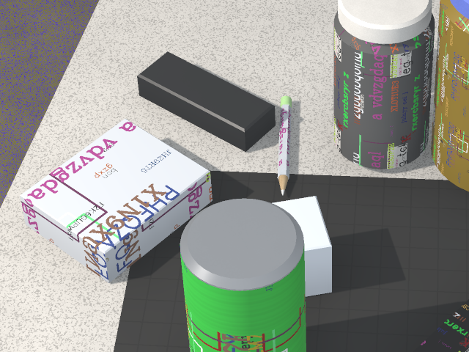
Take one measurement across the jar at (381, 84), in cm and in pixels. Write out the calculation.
True size ≈ 6.1 cm
Endpoints: (334, 84), (431, 84)
Apparent size = 431 − 334 = 97 px
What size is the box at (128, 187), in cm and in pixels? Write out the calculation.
True size ≈ 9.8 cm
Endpoints: (56, 245), (175, 150)
Apparent size = √((175 − 56)² + (245 − 150)²) = 152 px
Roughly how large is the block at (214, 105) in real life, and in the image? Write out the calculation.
True size ≈ 9.8 cm
Endpoints: (144, 69), (267, 132)
Apparent size = √((267 − 144)² + (132 − 69)²) = 138 px
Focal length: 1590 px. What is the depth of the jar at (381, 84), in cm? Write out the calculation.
Distance from the camera = focal length × true size ÷ apparent size = 1590 × 6.1 ÷ 97 = 100.0 cm
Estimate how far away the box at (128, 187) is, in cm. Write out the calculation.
Distance from the camera = focal length × true size ÷ apparent size = 1590 × 9.8 ÷ 152 = 102.5 cm
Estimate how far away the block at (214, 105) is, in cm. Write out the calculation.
Distance from the camera = focal length × true size ÷ apparent size = 1590 × 9.8 ÷ 138 = 112.9 cm
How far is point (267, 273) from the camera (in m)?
0.825
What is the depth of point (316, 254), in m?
0.947
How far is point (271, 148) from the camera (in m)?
1.068
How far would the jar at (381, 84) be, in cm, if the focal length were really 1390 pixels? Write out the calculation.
Distance from the camera = focal length × true size ÷ apparent size = 1390 × 6.1 ÷ 97 = 87.4 cm
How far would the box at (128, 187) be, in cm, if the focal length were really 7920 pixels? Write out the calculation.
Distance from the camera = focal length × true size ÷ apparent size = 7920 × 9.8 ÷ 152 = 510.6 cm
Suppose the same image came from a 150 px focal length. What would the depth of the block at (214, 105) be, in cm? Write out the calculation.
Distance from the camera = focal length × true size ÷ apparent size = 150 × 9.8 ÷ 138 = 10.7 cm
